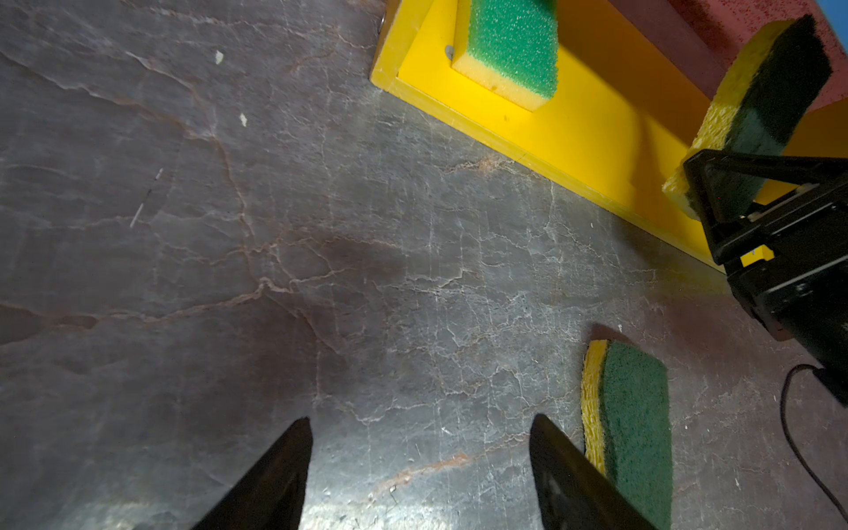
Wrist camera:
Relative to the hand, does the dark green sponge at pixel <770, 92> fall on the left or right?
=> right
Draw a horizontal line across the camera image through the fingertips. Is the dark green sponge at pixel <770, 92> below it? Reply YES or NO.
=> NO
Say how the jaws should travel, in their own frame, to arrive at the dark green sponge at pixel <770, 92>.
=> right by 8.9 in, up by 3.7 in, forward by 6.1 in
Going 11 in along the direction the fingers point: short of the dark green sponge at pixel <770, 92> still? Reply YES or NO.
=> NO
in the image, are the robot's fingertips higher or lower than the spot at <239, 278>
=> lower
